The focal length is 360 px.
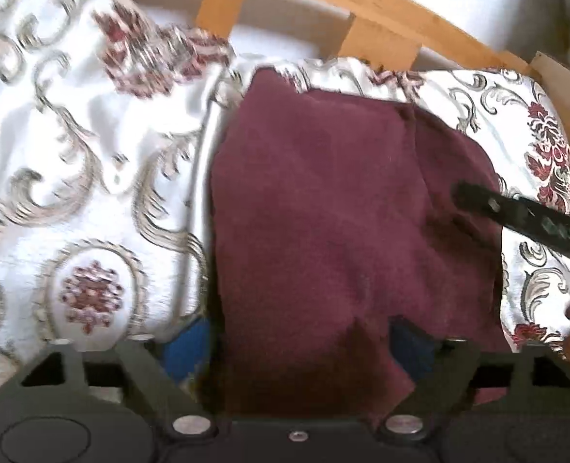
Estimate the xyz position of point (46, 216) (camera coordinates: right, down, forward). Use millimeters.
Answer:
(-149, -9, 190)

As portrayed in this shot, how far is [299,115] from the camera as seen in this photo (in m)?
0.244

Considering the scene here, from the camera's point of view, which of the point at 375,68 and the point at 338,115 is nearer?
the point at 338,115

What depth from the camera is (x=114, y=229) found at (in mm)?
210

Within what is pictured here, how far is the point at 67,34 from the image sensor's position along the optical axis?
256 millimetres

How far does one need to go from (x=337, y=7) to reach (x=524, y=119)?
0.933ft

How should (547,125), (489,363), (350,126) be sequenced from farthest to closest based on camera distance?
1. (547,125)
2. (350,126)
3. (489,363)

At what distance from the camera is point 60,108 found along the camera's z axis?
241 mm

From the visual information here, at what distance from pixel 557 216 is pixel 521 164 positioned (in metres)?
0.254

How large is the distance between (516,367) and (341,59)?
1.439 feet

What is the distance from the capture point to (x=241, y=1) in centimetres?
36.1

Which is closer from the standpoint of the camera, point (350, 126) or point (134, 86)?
point (350, 126)

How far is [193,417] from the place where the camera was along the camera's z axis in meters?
0.062

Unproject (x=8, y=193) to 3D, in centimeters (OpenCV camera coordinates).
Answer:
(-17.9, -2.5, 18.3)

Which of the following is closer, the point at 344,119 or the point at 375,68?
the point at 344,119

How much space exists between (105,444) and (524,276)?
0.377 meters

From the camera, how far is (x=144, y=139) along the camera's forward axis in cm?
26.1

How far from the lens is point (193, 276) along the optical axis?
18.9 cm

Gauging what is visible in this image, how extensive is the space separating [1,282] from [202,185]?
142 mm

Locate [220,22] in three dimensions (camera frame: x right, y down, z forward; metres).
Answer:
(-0.078, -0.246, 0.373)

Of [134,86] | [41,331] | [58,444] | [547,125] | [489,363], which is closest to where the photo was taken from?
[58,444]

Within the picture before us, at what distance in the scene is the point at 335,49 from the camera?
1.469 ft

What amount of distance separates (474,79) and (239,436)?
0.512 meters
